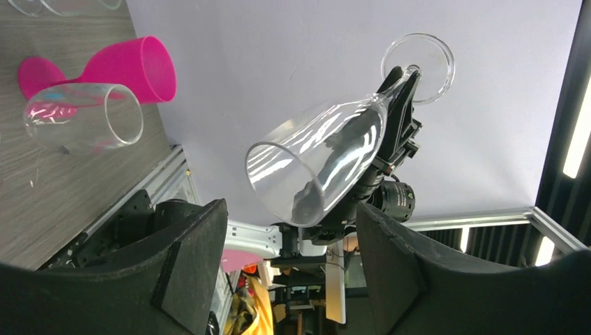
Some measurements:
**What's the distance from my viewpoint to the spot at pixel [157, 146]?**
It's about 676 millimeters away.

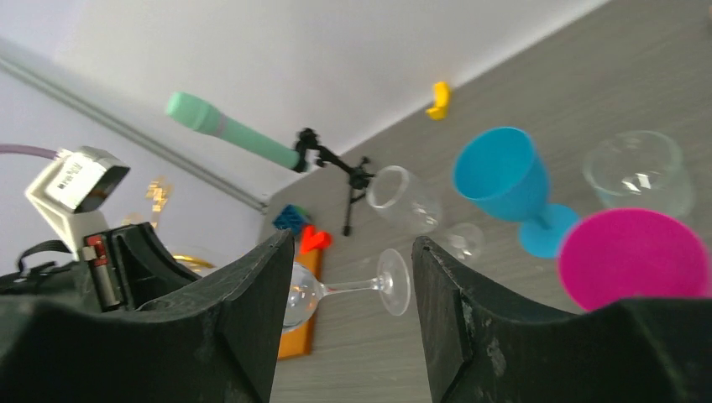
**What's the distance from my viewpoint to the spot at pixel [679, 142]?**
It's about 399 millimeters away.

